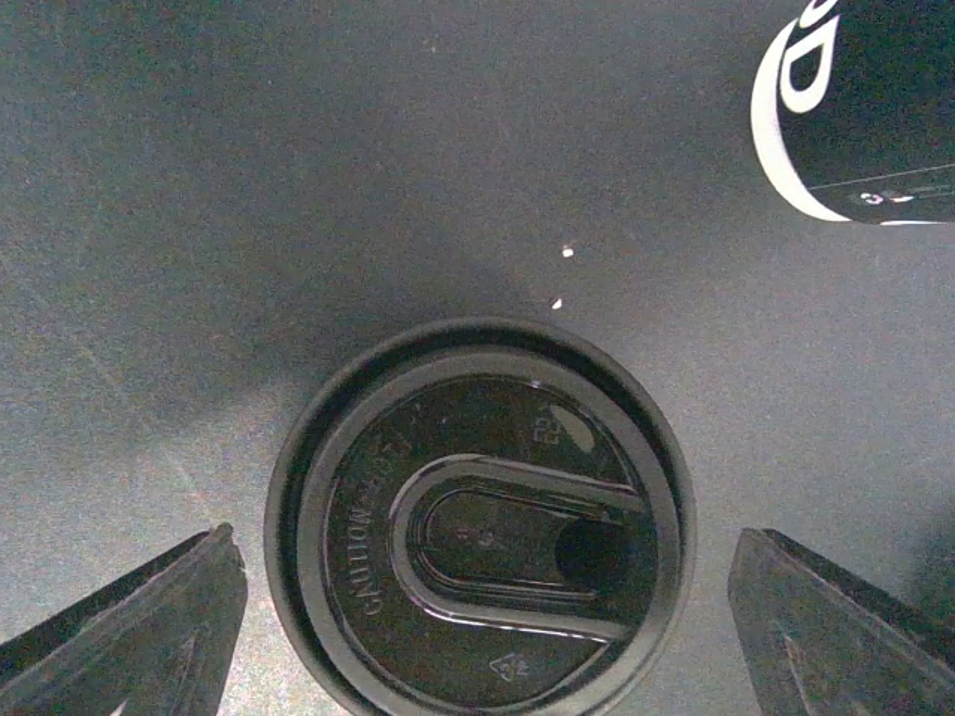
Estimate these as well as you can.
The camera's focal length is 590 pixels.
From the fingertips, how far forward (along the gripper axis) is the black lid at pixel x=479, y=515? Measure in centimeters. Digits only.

1.4

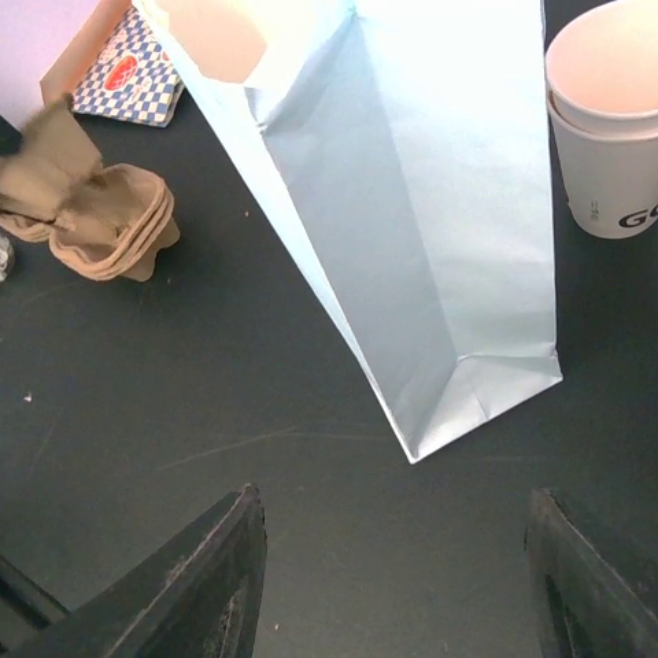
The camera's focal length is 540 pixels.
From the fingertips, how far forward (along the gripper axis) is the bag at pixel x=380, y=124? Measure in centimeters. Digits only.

10.4

